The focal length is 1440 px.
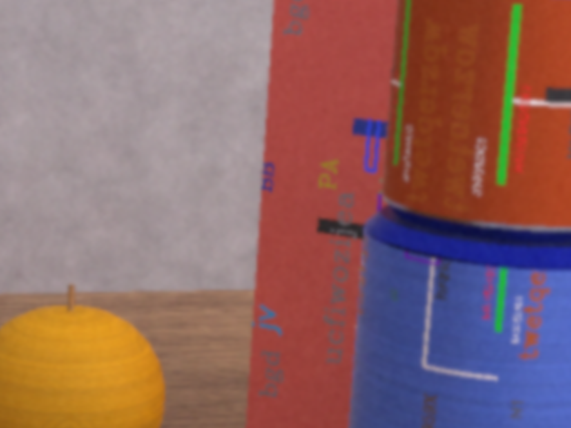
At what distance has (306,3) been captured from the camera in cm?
56.4

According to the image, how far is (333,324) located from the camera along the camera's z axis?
58.0cm

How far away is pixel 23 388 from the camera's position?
53.2cm

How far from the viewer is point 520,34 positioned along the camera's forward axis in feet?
1.159

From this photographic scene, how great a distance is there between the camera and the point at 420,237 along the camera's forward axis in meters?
0.370

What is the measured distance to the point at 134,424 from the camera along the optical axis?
1.786ft
